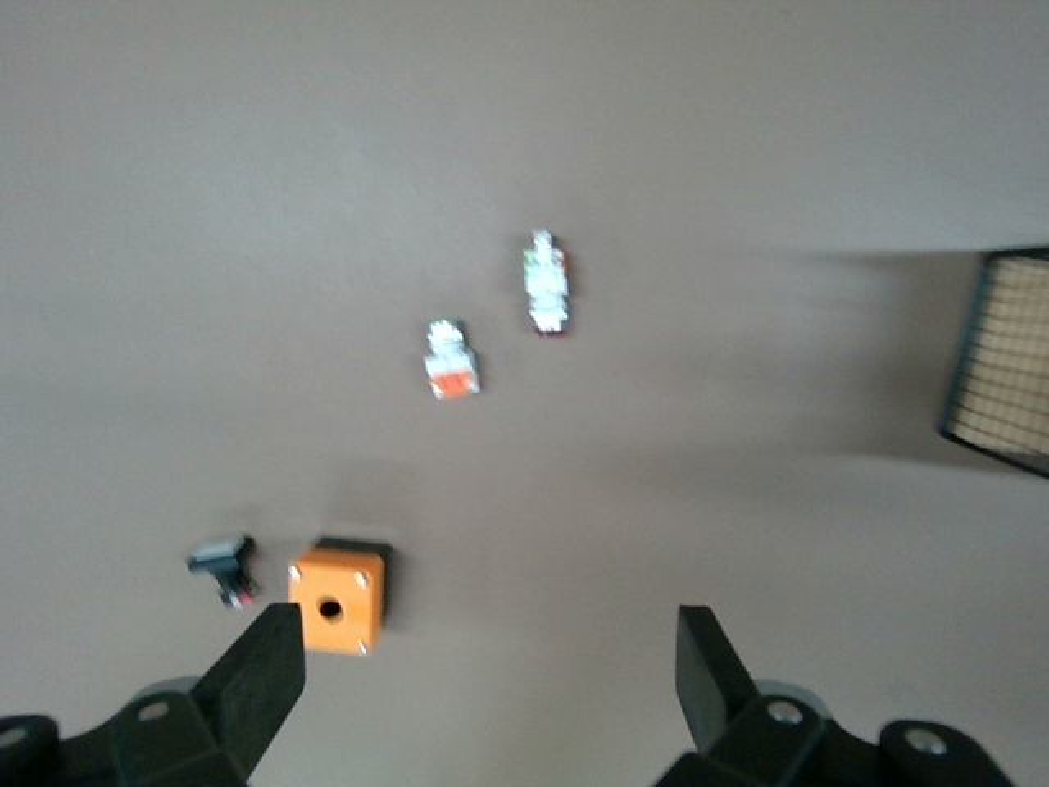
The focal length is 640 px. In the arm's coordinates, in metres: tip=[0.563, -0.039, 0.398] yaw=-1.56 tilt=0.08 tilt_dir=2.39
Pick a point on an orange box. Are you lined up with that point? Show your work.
Orange box: at (336, 581)
Where the gripper would land: (543, 403)
Offset right in the picture: about -0.177 m
Offset up in the picture: about -0.141 m
Picture right, in the arm's axes = (cos(yaw), sin(yaw)) = (cos(-1.56), sin(-1.56)) = (0.011, -1.000)
Picture up, in the arm's axes = (-sin(yaw), cos(yaw)) = (1.000, 0.011)
Move = offset right * picture right + offset up * picture up = -0.177 * (0.011, -1.000) + (-0.141) * (1.000, 0.011) = (-0.143, 0.175) m
New position = tip + move = (0.563, -0.039) + (-0.143, 0.175) = (0.420, 0.136) m
Distance to move = sqrt((-0.143)^2 + 0.175^2) = 0.226 m
Lined up (within 0.02 m)? 0.226 >= 0.02, so no
